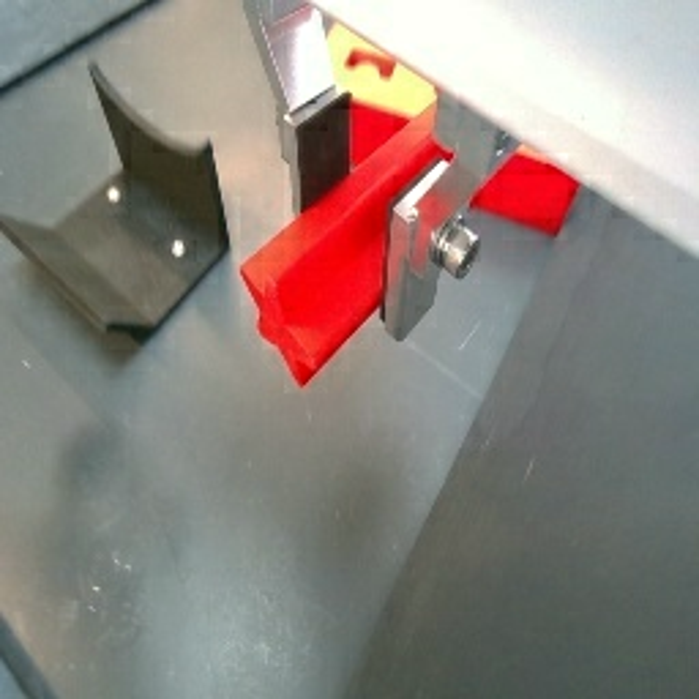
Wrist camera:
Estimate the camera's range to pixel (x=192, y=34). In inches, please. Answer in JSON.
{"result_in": 18.6}
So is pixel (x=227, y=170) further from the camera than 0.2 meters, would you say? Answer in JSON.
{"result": true}
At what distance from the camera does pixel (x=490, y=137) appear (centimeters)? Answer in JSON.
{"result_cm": 8.7}
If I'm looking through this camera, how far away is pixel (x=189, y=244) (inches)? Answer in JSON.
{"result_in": 12.9}
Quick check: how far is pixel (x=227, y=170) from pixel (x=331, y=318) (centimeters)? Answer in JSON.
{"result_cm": 29.0}
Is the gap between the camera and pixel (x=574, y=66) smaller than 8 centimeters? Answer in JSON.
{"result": true}
